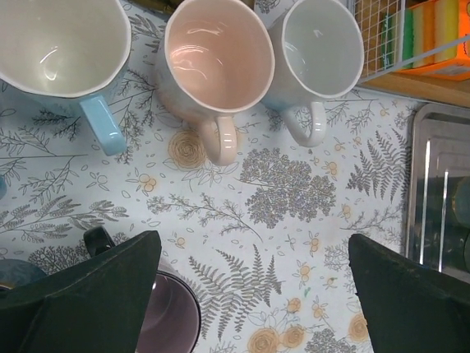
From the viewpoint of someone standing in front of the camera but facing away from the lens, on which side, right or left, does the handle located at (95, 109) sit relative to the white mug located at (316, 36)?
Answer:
left
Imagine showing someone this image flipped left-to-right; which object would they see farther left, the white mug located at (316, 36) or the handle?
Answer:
the white mug
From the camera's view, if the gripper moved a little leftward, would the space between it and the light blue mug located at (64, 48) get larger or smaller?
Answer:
smaller
